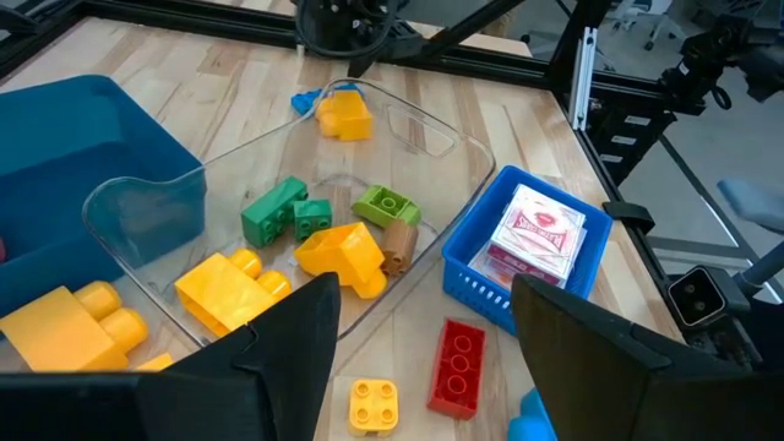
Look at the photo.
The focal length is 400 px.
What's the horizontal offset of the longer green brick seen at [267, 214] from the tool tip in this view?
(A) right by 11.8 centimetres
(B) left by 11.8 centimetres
(B)
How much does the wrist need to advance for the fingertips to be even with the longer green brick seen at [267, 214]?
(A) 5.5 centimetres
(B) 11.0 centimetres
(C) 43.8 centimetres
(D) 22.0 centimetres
(D)
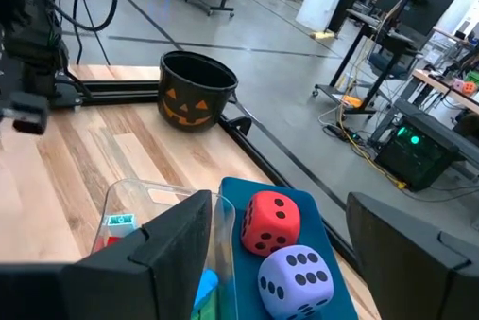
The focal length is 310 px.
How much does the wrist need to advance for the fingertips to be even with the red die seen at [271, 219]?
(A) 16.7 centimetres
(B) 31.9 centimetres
(B)
